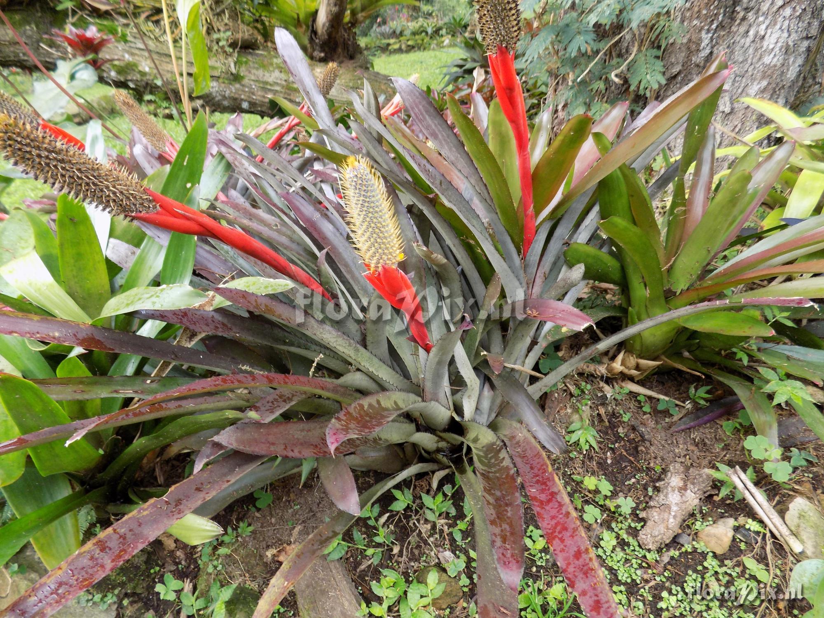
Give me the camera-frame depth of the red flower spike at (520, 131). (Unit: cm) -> 52.0
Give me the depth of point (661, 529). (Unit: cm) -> 63.3
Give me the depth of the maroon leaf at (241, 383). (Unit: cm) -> 48.7
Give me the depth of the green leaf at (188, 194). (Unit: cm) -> 66.1
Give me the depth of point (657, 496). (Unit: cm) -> 65.7
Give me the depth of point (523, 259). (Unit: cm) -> 65.0
